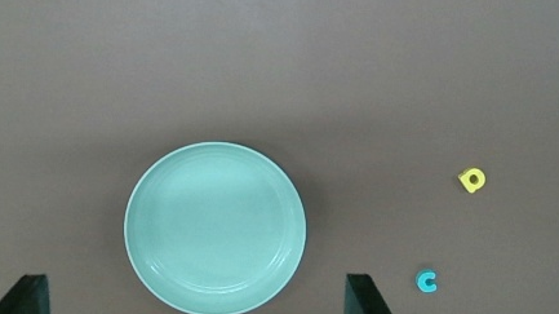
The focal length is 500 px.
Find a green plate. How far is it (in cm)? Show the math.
Position in the image: (216, 220)
Opposite edges: (124, 229), (305, 229)
Apparent span = 305 - 124 = 181 px
Actual span ~ 19.8 cm
Depth = focal length * actual span / apparent span = 500 * 19.8 / 181 = 54.7 cm
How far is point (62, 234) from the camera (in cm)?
57.1
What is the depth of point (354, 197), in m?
0.568
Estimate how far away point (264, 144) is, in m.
0.562
